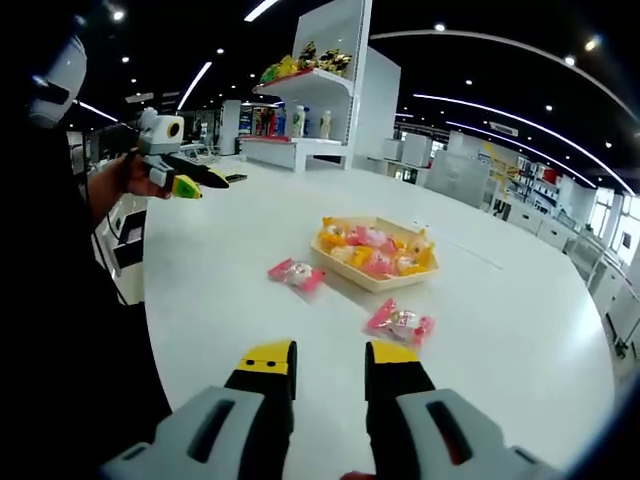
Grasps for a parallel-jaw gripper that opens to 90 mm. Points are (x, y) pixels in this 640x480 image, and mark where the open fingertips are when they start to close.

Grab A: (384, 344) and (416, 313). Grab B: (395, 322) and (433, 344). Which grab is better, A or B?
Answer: A

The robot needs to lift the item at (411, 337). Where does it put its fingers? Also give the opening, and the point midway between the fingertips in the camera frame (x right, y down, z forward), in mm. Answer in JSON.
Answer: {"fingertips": [[370, 310], [431, 346]], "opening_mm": 85, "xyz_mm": [79, 98, 213]}

